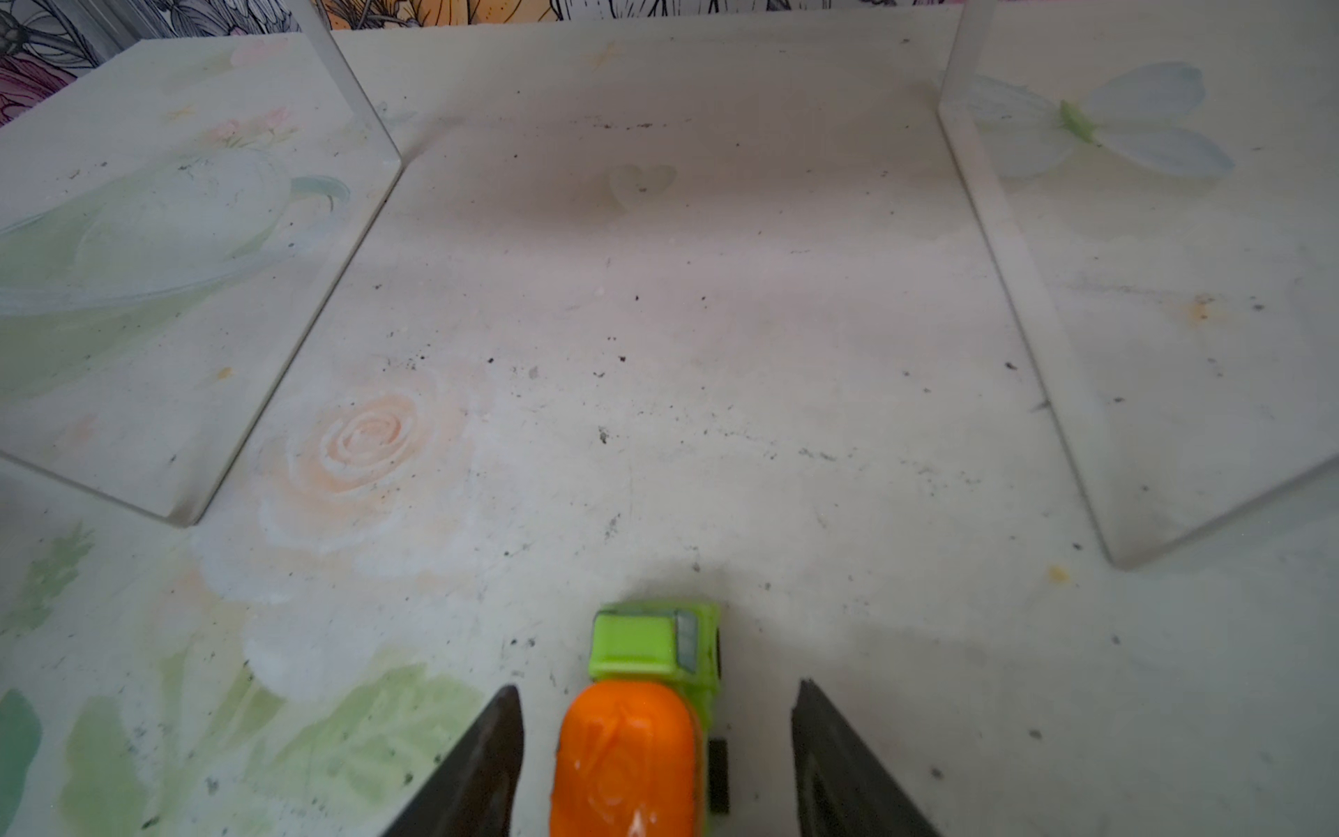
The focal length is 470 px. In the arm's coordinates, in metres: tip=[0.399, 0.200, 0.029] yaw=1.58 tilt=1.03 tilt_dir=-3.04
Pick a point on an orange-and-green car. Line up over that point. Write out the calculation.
Orange-and-green car: at (630, 754)
Going straight down, the gripper lands at: (651, 710)
Error right in the picture ≈ -0.001 m
Error up in the picture ≈ -0.006 m
Picture right, in the arm's axes = (cos(yaw), sin(yaw)) = (cos(1.58), sin(1.58)) = (-0.009, 1.000)
Picture up, in the arm's axes = (-sin(yaw), cos(yaw)) = (-1.000, -0.009)
Move = error right × picture right + error up × picture up = -0.001 × (-0.009, 1.000) + (-0.006) × (-1.000, -0.009) = (0.006, -0.001) m
Target = tip + move = (0.399, 0.200) + (0.006, -0.001) = (0.405, 0.199) m
Distance to move = √(0.006² + (-0.001)²) = 0.006 m
Already lined up (within 0.02 m)? 0.006 < 0.02, so yes
